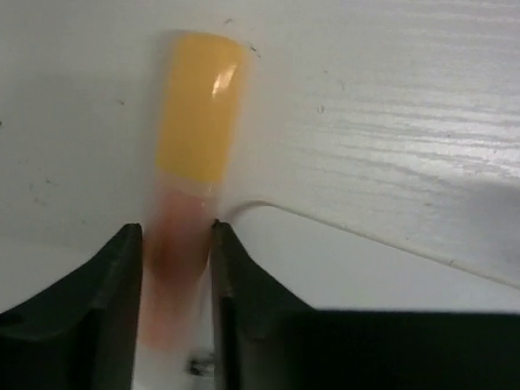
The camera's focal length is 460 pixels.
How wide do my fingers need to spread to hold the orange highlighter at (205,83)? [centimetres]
2.0 cm.
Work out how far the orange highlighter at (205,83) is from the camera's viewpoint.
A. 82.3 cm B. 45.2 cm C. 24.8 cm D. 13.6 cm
D
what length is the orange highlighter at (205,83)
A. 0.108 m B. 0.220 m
A
